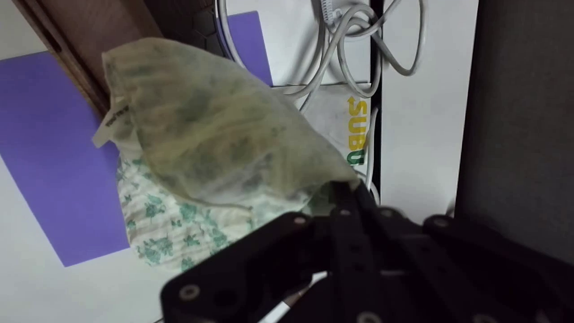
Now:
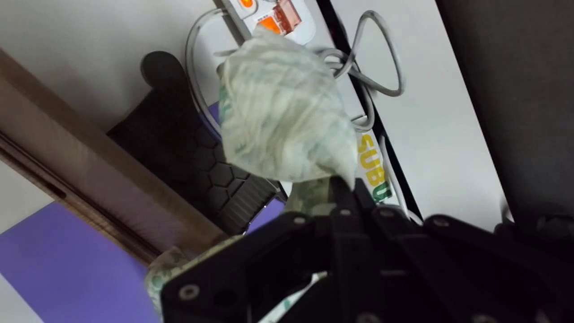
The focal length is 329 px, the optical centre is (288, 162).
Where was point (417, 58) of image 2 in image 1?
[438, 47]
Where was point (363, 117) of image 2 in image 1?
[367, 84]
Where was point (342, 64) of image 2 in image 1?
[369, 25]
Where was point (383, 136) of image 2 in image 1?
[377, 109]
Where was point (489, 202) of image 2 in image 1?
[441, 201]
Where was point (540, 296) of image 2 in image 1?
on the gripper
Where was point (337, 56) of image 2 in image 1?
[368, 14]
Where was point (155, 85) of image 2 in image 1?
out of view
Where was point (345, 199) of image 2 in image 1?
on the gripper
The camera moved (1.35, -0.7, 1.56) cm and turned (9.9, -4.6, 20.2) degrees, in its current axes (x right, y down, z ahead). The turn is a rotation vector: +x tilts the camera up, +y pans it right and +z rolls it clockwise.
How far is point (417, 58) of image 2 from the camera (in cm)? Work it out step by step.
Same point in image 1: (438, 47)
Lens distortion: small
With the camera's turn undone = (438, 47) rotated by (-9.9, 4.6, -20.2) degrees = (422, 56)
Disparity in x = 422 − 417 = 5 px, too small to triangulate
Depth ≈ 48.5 cm
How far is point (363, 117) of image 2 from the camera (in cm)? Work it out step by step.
Same point in image 1: (367, 84)
Lens distortion: small
With the camera's turn undone = (367, 84) rotated by (-9.9, 4.6, -20.2) degrees = (370, 114)
Disparity in x = 370 − 363 = 7 px, too small to triangulate
Depth ≈ 46.0 cm
